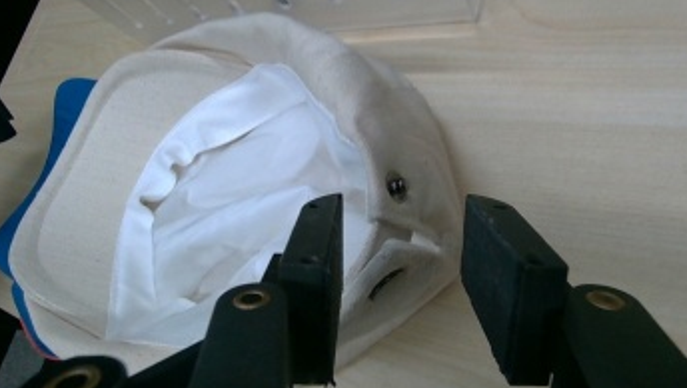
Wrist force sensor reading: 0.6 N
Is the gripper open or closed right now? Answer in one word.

Open

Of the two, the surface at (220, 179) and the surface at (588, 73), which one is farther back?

The surface at (220, 179)

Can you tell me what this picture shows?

A cream-coloured cap with a white lining lies upside down on a light wood-look surface, with the dark jaws of a gripper in front of it.

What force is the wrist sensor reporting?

The wrist force sensor reads 0.6 N.

